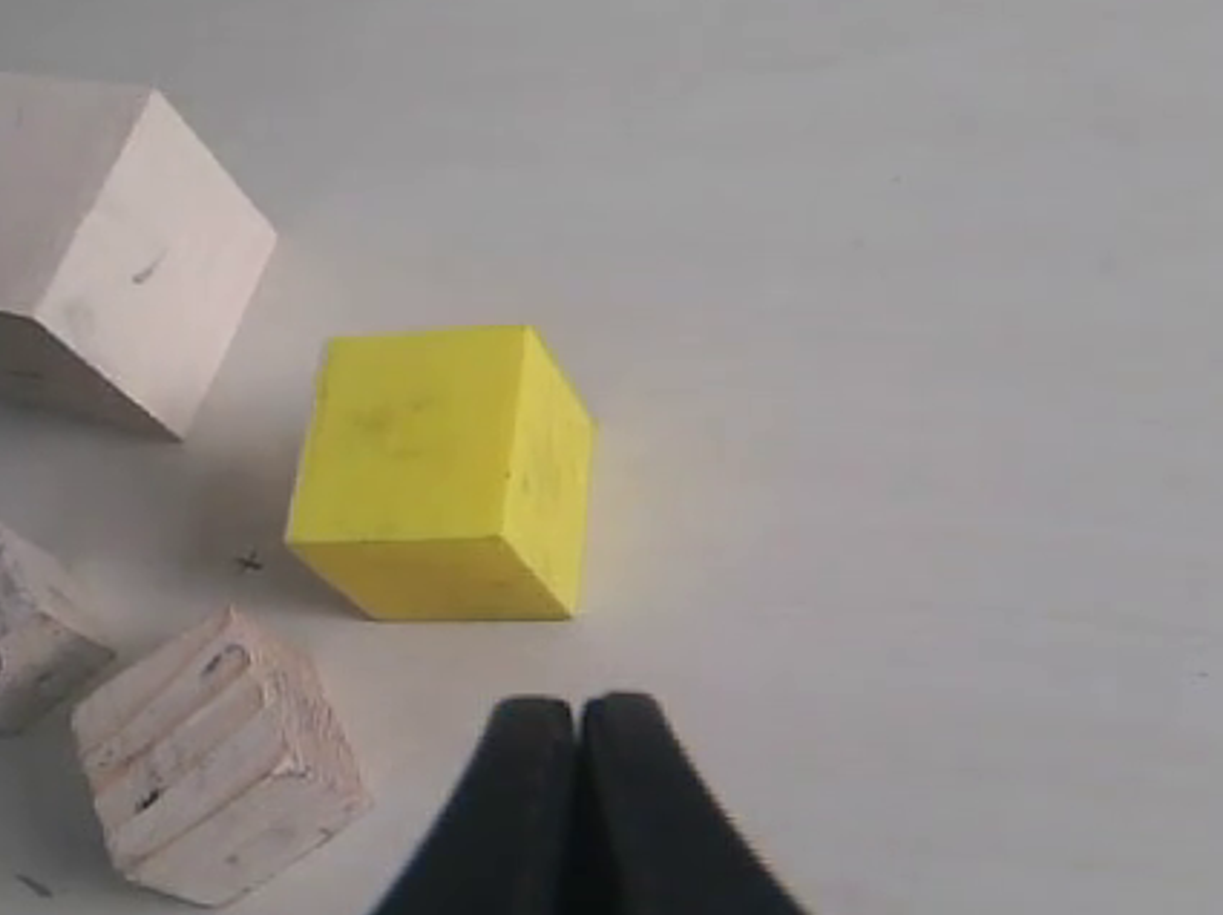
If the base cube at (61, 246) and the yellow cube at (438, 507) swapped places, on which side of the yellow cube at (438, 507) would the base cube at (61, 246) then be in the image, right or left?
right
If the yellow cube at (438, 507) were nudged slightly to the left in the image, would the gap between it and the base cube at (61, 246) in the photo shrink?
yes
